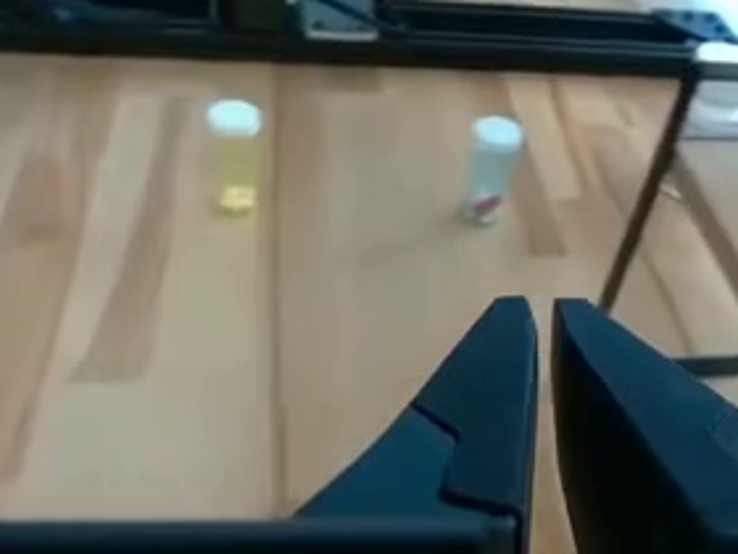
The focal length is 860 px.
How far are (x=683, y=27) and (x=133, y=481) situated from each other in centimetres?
53.3

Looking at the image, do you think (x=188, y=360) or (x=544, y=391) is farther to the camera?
(x=188, y=360)

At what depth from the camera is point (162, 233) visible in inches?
18.65

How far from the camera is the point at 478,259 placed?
475 mm

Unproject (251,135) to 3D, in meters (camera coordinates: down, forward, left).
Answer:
(-0.075, 0.458, 0.060)

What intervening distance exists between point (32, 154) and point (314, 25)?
20.7 centimetres

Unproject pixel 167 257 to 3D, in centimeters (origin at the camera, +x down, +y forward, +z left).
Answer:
(-1.2, 46.1, 10.2)

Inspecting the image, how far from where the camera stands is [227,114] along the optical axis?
455mm

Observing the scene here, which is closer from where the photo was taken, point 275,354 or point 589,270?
point 275,354

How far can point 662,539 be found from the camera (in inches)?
2.57

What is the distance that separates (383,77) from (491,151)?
0.174 meters

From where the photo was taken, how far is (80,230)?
0.472m

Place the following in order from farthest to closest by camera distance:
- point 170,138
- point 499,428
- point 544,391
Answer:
1. point 170,138
2. point 544,391
3. point 499,428

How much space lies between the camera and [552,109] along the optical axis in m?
0.593

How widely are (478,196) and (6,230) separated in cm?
25.0

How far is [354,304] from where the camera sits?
445mm

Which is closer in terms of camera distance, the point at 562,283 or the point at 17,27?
the point at 562,283

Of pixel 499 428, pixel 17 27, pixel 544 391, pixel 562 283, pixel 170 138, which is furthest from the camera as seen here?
pixel 17 27

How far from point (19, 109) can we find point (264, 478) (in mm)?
308

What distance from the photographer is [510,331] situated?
93mm

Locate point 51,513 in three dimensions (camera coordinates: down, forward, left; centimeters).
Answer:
(9.0, 35.7, 12.0)

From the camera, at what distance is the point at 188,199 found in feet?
1.624

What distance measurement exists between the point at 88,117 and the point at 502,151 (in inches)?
10.26
